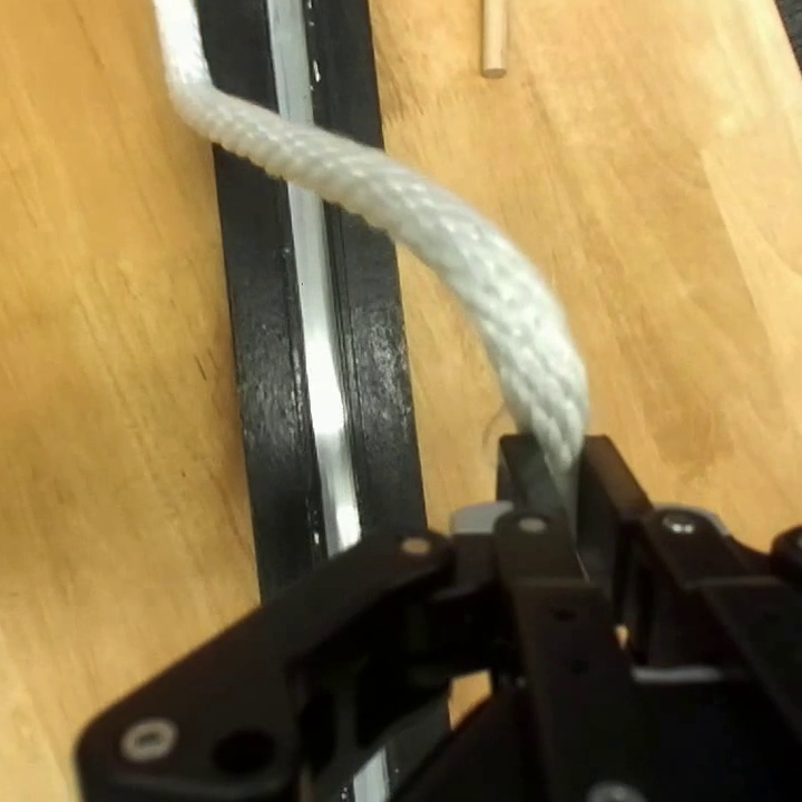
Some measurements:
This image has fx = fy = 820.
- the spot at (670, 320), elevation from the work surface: 0.000 m
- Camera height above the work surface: 0.374 m
